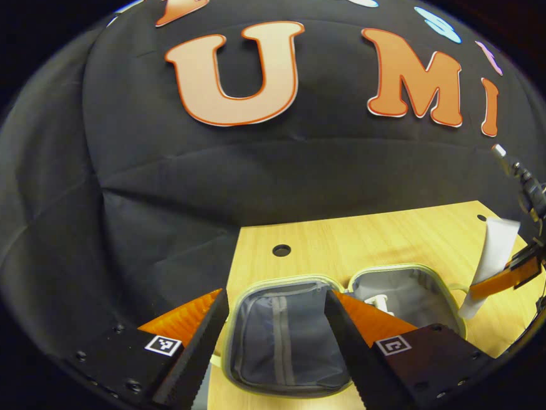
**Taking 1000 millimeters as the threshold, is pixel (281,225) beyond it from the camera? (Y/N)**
N

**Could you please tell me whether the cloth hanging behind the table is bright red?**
No, it's black.

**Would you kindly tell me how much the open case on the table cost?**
Sorry, the photo can't show its price.

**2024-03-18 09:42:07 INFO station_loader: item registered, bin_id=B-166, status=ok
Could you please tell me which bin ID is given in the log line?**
The bin ID is B-166.

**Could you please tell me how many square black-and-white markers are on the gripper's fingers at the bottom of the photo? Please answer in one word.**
Two

